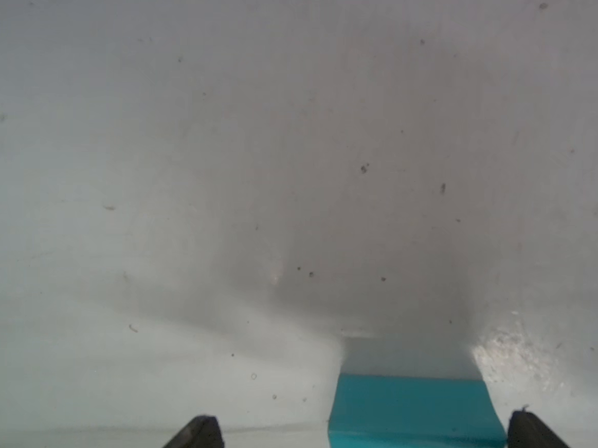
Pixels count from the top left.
Of pixel (150, 422) and pixel (463, 146), nearest the camera position is pixel (463, 146).
The distance from pixel (485, 213) to pixel (339, 442) is 8 centimetres.
Straight-line distance, pixel (150, 422) to pixel (276, 124): 12 centimetres.
The estimated depth of pixel (485, 213) from the camera is 9 centimetres.
The distance from pixel (442, 333) to pixel (463, 146) is 6 centimetres.
Pixel (339, 442) appears at a camera distance of 10 centimetres.
Pixel (442, 333) is at a depth of 11 centimetres.
Pixel (380, 175) is at a depth of 10 centimetres.
